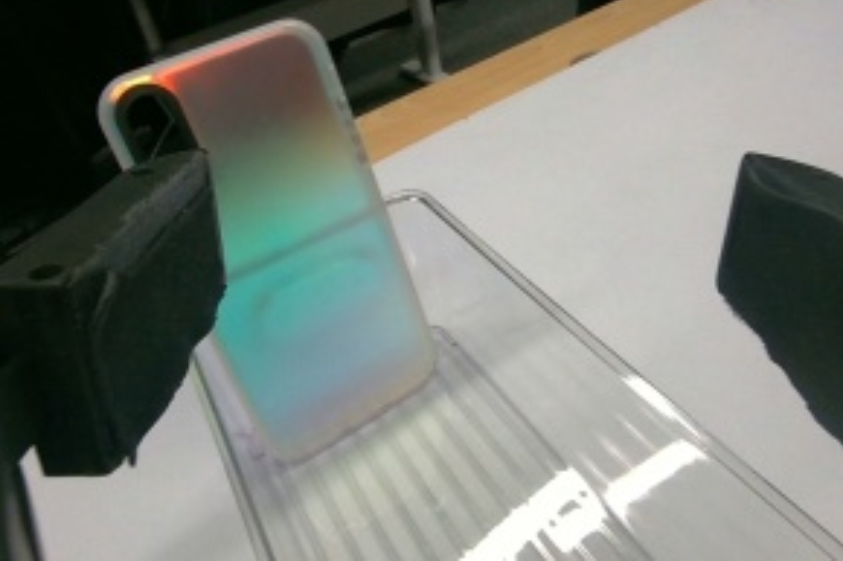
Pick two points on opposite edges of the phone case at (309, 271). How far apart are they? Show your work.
Actual span: about 14.8 cm
Edge pixels: (194, 51), (381, 409)
Span in the image = sqrt((381 - 194)^2 + (409 - 51)^2) = 404 px
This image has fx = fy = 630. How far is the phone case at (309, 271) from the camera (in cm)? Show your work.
Depth = focal length * actual span / span in the image = 630 * 14.8 / 404 = 23.1 cm
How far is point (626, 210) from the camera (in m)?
0.33
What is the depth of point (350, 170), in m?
0.22
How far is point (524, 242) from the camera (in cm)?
32.4
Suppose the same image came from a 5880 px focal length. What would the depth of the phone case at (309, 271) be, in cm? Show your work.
Depth = focal length * actual span / span in the image = 5880 * 14.8 / 404 = 215.4 cm
